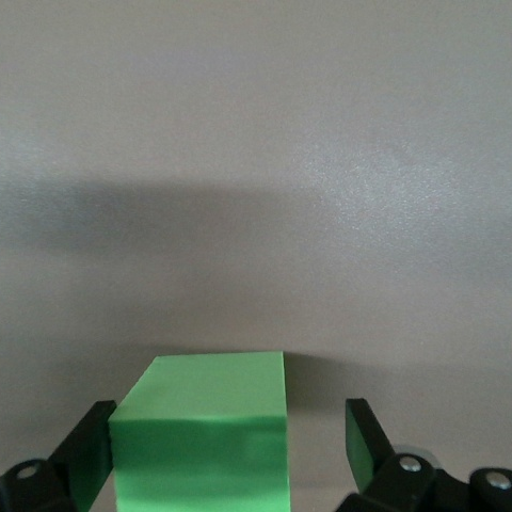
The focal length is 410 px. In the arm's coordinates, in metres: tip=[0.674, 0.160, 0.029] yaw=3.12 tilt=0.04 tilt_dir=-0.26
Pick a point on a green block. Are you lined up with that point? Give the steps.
Green block: at (204, 428)
Going straight down, the gripper lands at: (232, 408)
Error right in the image ~ -0.006 m
Error up in the image ~ 0.008 m (measured parallel to the ground, though from here the point appears below the landing spot)
Image right, in the arm's axes = (cos(yaw), sin(yaw)) = (cos(3.12), sin(3.12)) = (-1.000, 0.022)
Image up, in the arm's axes = (-sin(yaw), cos(yaw)) = (-0.022, -1.000)
Move = error right * image right + error up * image up = -0.006 * (-1.000, 0.022) + 0.008 * (-0.022, -1.000) = (0.006, -0.008) m
New position = tip + move = (0.674, 0.160) + (0.006, -0.008) = (0.680, 0.152) m
Distance to move = sqrt(0.006**2 + (-0.008)**2) = 0.010 m
Lined up (within 0.02 m)? 0.010 < 0.02, so yes
